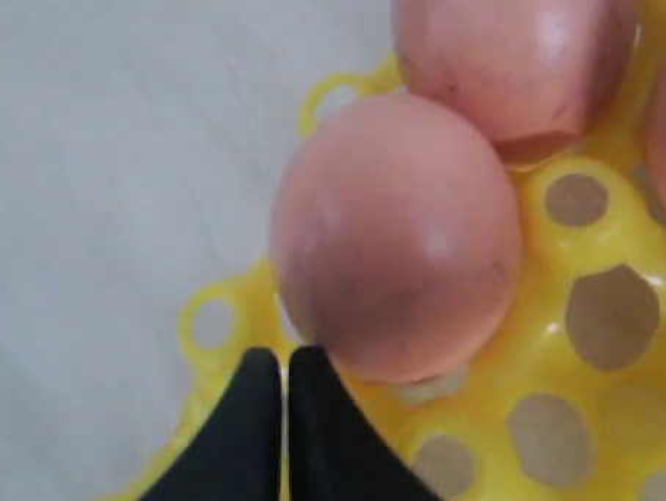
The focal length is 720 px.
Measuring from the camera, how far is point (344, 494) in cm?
7.7

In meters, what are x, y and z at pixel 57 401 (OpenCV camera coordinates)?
(-0.075, 0.041, 0.197)

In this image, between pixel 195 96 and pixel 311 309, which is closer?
pixel 311 309

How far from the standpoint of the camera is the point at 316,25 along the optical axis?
0.668 ft

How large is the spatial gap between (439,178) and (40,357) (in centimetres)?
13.7

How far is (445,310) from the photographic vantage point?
0.118 m

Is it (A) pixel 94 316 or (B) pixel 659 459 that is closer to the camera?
(B) pixel 659 459

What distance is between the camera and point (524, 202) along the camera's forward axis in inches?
5.10

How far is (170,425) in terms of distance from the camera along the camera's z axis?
18.7 cm

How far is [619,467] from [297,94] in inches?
4.70

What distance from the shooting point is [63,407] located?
7.70 inches

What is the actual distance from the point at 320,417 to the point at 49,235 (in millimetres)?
145

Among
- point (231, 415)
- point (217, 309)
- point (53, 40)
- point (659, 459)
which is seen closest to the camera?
point (231, 415)

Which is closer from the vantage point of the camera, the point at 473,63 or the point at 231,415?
the point at 231,415

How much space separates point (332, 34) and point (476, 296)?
4.33 inches

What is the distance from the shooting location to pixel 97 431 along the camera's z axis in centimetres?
19.2

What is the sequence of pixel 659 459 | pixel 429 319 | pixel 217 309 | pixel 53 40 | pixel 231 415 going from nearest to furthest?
1. pixel 231 415
2. pixel 429 319
3. pixel 659 459
4. pixel 217 309
5. pixel 53 40

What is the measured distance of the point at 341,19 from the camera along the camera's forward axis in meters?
0.202

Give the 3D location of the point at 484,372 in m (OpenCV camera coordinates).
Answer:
(0.028, 0.023, 0.140)

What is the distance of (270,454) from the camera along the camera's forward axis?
89 millimetres

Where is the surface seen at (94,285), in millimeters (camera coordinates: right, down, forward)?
(-67, 10, 202)

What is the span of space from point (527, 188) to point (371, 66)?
0.261 feet
